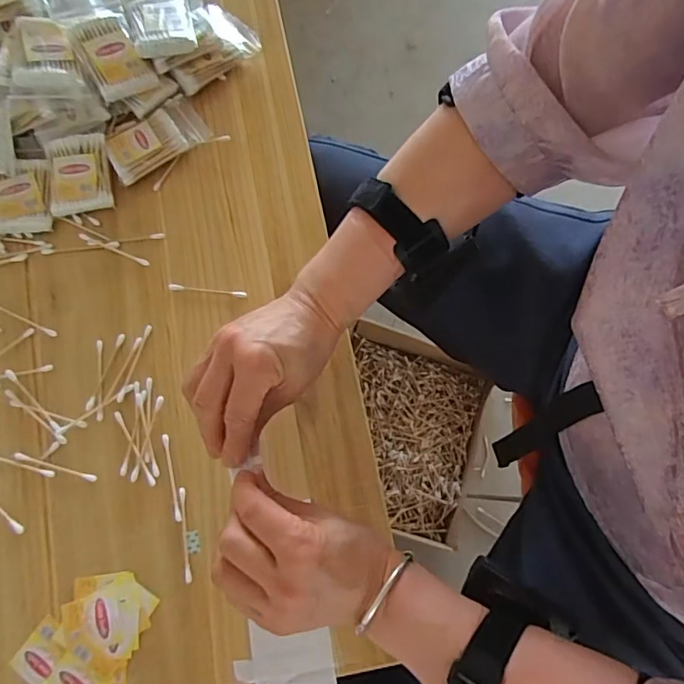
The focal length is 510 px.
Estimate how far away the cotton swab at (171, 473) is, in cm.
43.1
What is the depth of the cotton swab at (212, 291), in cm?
47.5
